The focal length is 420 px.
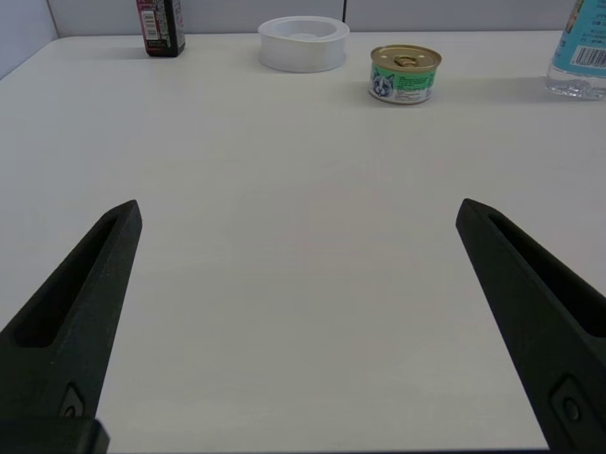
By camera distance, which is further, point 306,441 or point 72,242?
point 72,242

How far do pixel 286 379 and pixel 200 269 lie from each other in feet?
0.281

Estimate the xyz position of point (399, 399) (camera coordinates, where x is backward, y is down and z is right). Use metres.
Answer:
(-0.187, 0.076, 0.042)

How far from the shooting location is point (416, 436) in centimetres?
17.5

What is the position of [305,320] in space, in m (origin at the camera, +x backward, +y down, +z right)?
(-0.217, 0.048, 0.001)

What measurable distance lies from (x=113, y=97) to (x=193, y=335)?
32.2 centimetres

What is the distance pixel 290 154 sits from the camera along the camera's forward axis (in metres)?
0.342

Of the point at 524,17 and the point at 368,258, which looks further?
the point at 524,17

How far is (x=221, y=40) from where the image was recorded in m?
0.568

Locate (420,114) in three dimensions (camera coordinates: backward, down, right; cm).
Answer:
(-40.2, -10.6, 10.9)

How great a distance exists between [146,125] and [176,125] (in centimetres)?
2.9

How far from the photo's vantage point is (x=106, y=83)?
0.451 metres

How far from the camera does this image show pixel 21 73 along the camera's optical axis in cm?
47.3

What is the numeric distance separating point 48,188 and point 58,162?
3.7cm

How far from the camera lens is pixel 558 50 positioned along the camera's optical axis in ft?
1.403

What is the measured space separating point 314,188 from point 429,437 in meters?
0.180

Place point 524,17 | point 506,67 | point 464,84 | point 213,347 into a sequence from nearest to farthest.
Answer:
point 213,347 < point 464,84 < point 506,67 < point 524,17

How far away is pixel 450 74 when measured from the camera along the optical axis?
482 mm

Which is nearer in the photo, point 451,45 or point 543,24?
point 451,45

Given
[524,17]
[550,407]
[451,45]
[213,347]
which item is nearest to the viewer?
[550,407]

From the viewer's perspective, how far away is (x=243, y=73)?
47.6cm

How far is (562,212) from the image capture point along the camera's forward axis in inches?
11.57

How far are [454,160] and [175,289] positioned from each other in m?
0.238
